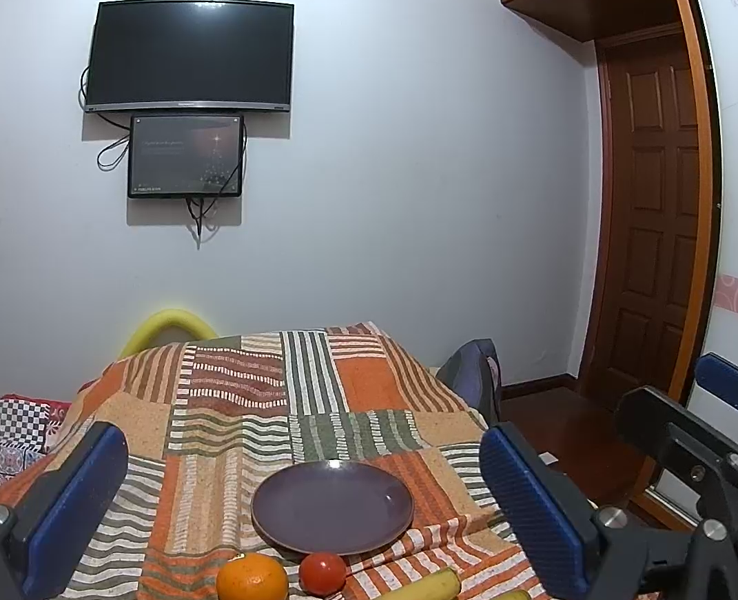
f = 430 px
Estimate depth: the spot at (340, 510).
18.7 in.
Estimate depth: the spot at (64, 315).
49.5 in.
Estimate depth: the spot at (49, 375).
49.8 in.
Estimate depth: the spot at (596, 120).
79.6 in.
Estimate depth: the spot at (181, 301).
56.5 in.
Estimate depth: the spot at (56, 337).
49.4 in.
